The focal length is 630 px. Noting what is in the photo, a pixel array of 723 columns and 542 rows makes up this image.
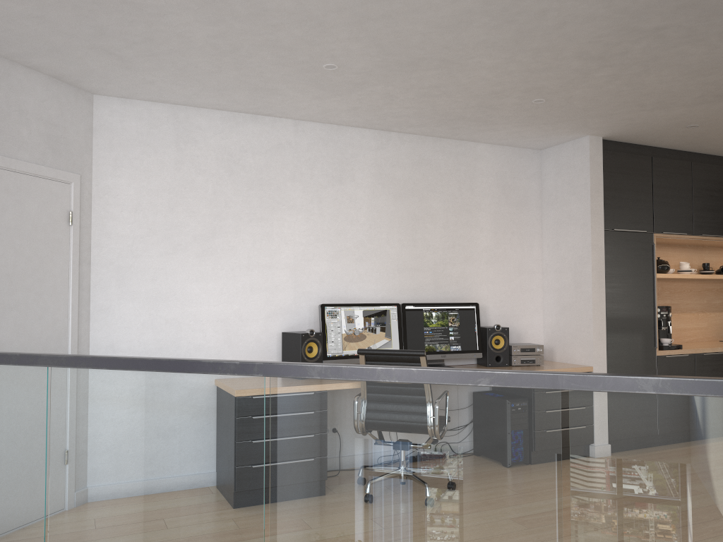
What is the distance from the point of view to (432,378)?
2.01 meters

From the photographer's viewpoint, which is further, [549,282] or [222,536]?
[549,282]

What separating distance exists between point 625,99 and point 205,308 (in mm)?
3290

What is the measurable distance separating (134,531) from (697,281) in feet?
20.5

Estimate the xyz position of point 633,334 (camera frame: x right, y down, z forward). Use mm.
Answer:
(2363, 555, 5436)

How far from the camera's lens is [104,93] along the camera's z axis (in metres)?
4.19

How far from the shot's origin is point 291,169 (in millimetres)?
4791

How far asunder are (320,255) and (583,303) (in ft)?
7.52

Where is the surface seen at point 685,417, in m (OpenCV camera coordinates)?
(0.92, 0.42, 1.78)

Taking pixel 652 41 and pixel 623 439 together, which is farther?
pixel 652 41

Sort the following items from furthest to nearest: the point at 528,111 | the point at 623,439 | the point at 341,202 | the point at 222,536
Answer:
the point at 341,202 > the point at 528,111 > the point at 222,536 > the point at 623,439

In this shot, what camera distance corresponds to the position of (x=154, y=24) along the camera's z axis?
3133 mm

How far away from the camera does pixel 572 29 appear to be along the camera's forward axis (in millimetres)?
3215

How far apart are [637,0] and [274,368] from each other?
2354mm

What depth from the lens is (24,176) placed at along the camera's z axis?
145 inches

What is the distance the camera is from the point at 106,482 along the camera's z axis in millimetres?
2457

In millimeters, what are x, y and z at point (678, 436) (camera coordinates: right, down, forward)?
(906, 473, 1788)

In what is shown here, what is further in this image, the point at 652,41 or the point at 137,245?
the point at 137,245

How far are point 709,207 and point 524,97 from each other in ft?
9.15

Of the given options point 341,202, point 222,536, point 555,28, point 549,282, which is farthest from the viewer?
point 549,282

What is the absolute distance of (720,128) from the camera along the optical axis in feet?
16.8

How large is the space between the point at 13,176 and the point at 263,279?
5.76ft

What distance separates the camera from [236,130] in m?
4.62
